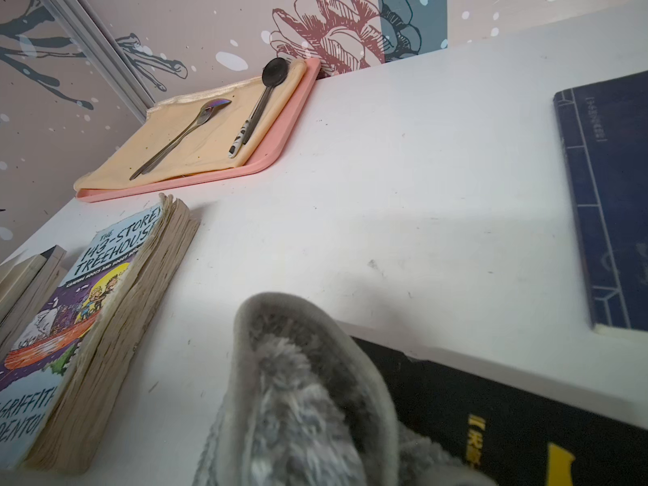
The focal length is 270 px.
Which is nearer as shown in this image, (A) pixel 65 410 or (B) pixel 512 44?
(A) pixel 65 410

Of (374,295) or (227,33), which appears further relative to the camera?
(227,33)

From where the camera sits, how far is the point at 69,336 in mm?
191

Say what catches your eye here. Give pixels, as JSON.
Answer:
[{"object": "cloth", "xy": [301, 399]}]

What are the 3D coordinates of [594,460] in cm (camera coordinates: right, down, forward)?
(8.4, 6.3, 8.6)

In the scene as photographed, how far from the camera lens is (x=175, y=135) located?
1.407ft

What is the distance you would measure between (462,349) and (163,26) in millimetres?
615

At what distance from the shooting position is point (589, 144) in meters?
0.165

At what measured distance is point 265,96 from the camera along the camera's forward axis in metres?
0.380

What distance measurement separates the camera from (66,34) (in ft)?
1.624

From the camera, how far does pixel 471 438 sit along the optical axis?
0.320 ft

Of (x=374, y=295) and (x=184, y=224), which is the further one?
(x=184, y=224)

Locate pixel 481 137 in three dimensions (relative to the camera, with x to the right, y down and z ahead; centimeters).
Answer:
(12.4, -7.8, 21.7)

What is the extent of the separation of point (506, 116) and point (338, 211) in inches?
6.08

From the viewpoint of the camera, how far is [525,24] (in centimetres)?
30.3

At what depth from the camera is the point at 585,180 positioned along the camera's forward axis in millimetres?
152

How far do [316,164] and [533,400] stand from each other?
8.90 inches

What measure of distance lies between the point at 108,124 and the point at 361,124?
58.1 centimetres
